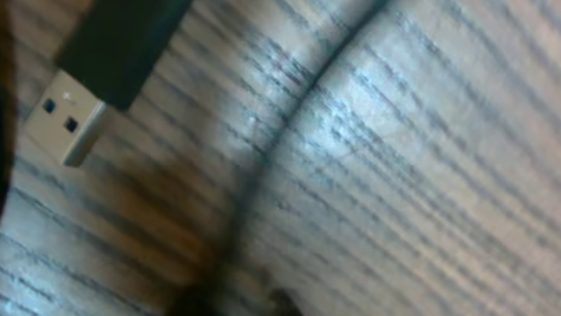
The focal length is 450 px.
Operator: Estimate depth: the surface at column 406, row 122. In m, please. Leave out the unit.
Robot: 0.10
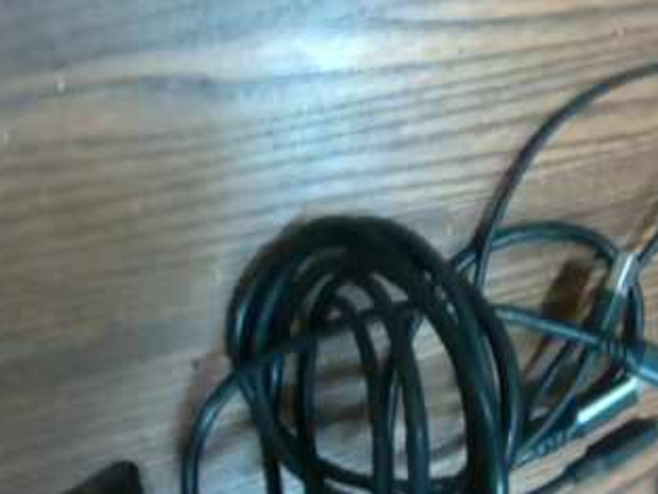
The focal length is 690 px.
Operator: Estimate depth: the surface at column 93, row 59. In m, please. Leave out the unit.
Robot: 0.19
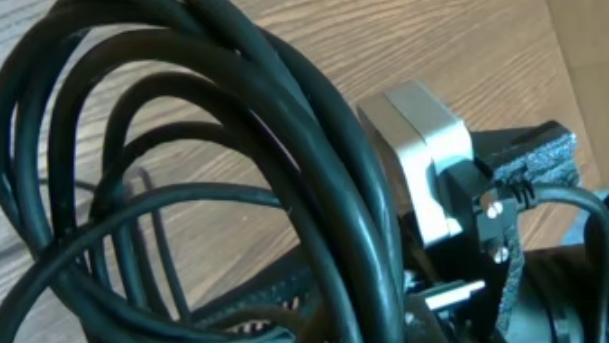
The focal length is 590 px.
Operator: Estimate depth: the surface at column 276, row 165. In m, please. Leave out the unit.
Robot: 0.09
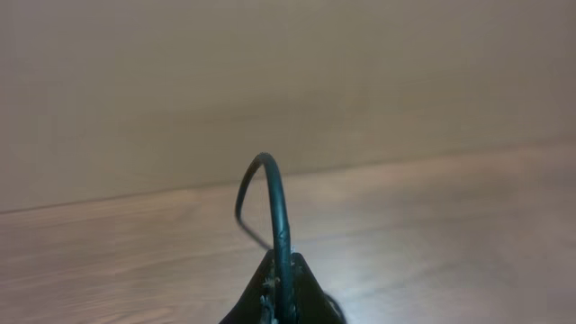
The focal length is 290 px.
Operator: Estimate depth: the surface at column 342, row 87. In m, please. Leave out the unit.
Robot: 0.52
